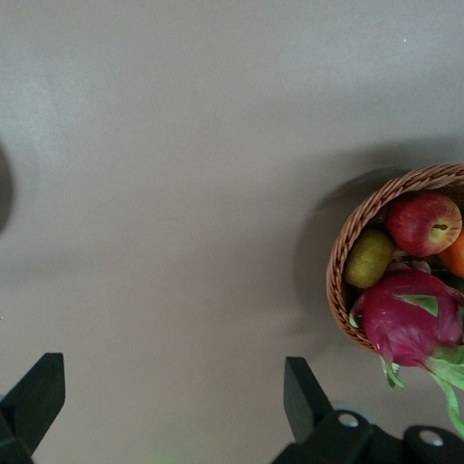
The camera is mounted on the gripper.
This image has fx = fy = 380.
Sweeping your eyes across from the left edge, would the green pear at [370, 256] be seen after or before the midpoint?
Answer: after
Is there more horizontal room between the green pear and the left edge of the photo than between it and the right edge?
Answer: yes
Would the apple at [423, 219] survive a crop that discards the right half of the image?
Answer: no
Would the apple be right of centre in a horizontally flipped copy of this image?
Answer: no
